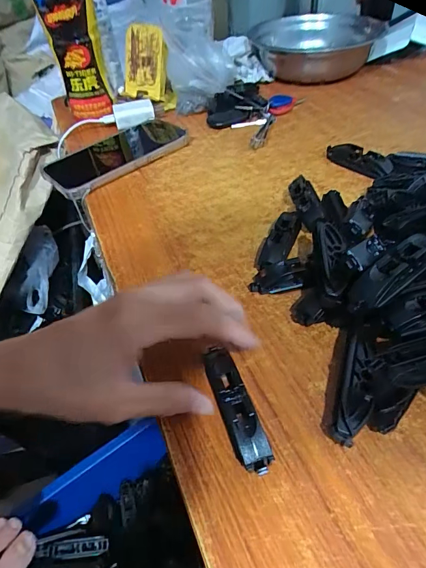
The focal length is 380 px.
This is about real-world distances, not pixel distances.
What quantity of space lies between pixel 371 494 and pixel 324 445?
0.100 ft

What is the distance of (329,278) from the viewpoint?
245 millimetres

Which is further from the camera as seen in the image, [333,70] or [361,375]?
[333,70]

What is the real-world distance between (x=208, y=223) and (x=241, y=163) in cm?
11.3

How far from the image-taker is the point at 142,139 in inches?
25.90

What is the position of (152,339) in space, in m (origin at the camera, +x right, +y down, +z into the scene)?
(-0.030, 0.028, 0.188)

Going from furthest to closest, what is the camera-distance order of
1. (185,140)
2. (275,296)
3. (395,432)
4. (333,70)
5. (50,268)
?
(50,268), (333,70), (185,140), (275,296), (395,432)

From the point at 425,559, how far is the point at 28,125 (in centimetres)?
76.3

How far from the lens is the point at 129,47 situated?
0.534 m

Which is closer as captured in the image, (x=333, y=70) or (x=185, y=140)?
(x=185, y=140)

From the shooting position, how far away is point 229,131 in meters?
0.480

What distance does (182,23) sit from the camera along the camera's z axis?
0.581 m

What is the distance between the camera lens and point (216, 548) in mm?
178

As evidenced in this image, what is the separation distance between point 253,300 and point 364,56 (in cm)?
45.4

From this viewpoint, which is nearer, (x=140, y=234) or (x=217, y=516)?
(x=217, y=516)

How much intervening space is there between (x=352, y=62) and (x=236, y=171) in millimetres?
286

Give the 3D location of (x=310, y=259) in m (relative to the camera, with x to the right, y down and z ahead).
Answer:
(0.073, -0.018, 0.282)

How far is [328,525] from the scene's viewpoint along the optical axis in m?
0.179

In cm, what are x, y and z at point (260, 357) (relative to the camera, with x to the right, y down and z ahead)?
(3.1, 4.8, 24.8)

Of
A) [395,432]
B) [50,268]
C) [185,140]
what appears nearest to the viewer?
[395,432]

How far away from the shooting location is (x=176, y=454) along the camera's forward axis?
0.210 metres

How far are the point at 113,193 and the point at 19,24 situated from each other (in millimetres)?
1552

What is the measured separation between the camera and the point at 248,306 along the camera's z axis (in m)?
0.281
